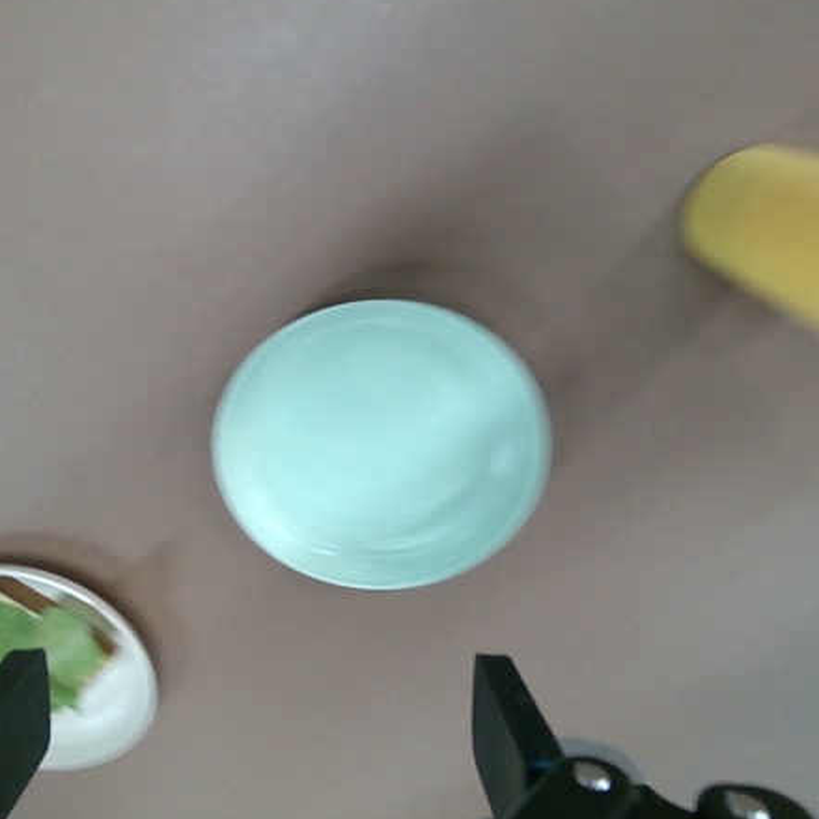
Along where the gripper points, the separation between its tips and the mint-green plate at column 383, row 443 is 30 cm.
I need to move sideways to line up with the mint-green plate, and the move is 6 cm to the right.
